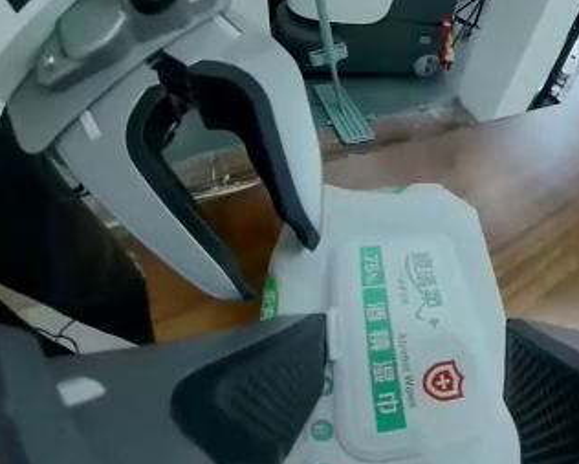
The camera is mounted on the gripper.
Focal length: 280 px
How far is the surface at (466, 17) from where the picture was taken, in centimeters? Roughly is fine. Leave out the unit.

109

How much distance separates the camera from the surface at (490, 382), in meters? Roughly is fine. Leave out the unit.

0.09

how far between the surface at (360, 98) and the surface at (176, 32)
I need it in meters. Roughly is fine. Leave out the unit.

1.03

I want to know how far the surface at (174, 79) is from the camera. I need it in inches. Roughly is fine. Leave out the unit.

5

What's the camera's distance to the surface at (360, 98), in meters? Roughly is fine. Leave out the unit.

0.98

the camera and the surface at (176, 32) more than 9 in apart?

no

